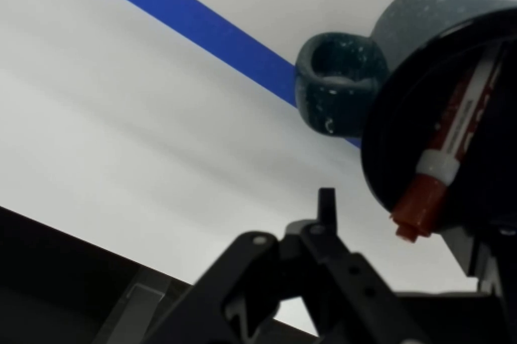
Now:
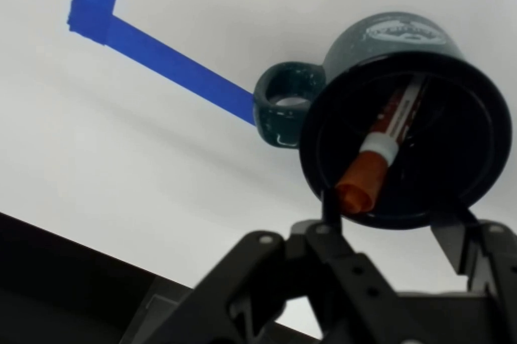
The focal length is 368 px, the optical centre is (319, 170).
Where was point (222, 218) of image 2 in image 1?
[232, 208]
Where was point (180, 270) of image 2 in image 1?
[178, 264]
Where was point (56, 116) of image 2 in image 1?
[39, 78]
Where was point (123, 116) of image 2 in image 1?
[123, 82]
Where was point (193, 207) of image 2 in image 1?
[199, 194]
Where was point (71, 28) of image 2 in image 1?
out of view
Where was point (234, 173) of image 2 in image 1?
[252, 156]
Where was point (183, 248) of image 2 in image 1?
[183, 240]
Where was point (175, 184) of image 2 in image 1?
[180, 166]
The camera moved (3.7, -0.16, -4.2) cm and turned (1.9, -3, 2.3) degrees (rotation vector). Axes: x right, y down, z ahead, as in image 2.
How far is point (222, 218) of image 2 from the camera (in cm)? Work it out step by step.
In image 1: (232, 208)
Lens distortion: small
Corrected for the turn = (232, 208) rotated by (-1.9, 3, -2.3) degrees = (254, 223)
Parallax in x = 254 - 222 = 32 px
Pixels from centre = 254 - 319 = -65 px
Depth = (focal length · move right - pixels from centre · move ahead) / parallax = (368 · 3.7 - (-65) · (-4.2)) / 32 = (1361.6 - 273) / 32 = 1088.6 / 32 = 34.0 cm
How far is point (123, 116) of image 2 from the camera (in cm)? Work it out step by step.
In image 1: (123, 82)
Lens distortion: small
Corrected for the turn = (123, 82) rotated by (-1.9, 3, -2.3) degrees = (145, 104)
Parallax in x = 145 - 123 = 22 px
Pixels from centre = 145 - 319 = -174 px
Depth = (focal length · move right - pixels from centre · move ahead) / parallax = (368 · 3.7 - (-174) · (-4.2)) / 22 = (1361.6 - 730.8) / 22 = 630.8 / 22 = 28.7 cm
